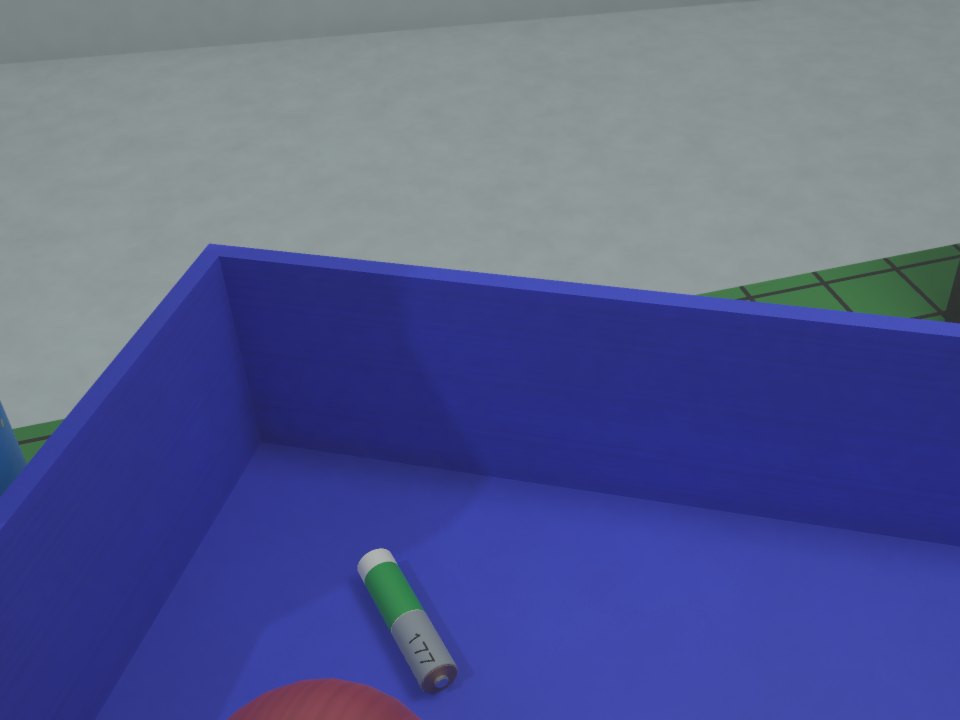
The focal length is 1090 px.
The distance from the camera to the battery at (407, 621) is 28.3cm.
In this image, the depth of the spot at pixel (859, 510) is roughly 30.9cm.
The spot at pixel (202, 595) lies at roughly 30.6cm from the camera.
